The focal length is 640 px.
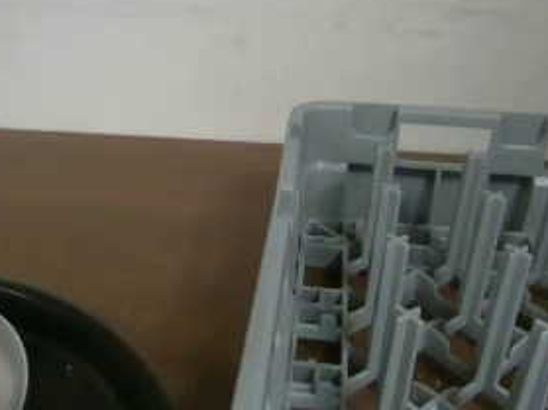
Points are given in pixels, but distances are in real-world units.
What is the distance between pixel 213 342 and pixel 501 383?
0.513 ft

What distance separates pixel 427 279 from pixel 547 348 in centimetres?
14.9

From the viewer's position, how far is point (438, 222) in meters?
0.455

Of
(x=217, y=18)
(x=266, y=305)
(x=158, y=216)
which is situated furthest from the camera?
(x=217, y=18)

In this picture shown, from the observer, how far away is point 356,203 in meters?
0.450

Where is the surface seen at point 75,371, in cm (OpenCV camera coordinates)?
(-10.5, 8.8, 32.9)

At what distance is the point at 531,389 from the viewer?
25.7cm

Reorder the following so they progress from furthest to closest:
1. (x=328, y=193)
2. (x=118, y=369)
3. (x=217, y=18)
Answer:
(x=217, y=18) > (x=328, y=193) > (x=118, y=369)

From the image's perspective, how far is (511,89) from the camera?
0.590 meters

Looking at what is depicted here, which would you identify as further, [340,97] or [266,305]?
[340,97]

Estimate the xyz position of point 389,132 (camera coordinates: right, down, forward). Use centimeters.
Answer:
(7.7, -4.9, 43.7)

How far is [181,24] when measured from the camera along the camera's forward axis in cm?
57.8

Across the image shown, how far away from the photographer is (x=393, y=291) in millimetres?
303

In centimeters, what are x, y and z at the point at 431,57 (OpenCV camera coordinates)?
(13.9, -13.1, 58.0)

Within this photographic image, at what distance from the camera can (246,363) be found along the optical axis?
0.205 meters

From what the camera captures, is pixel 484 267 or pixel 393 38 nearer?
pixel 484 267

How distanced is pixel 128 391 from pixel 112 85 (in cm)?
37.3

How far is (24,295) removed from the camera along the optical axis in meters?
0.356

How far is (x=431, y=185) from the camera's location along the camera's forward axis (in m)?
0.449

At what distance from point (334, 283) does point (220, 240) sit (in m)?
0.099

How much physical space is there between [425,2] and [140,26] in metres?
0.253

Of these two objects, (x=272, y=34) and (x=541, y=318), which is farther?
(x=272, y=34)

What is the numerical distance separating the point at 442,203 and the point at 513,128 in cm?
6.6
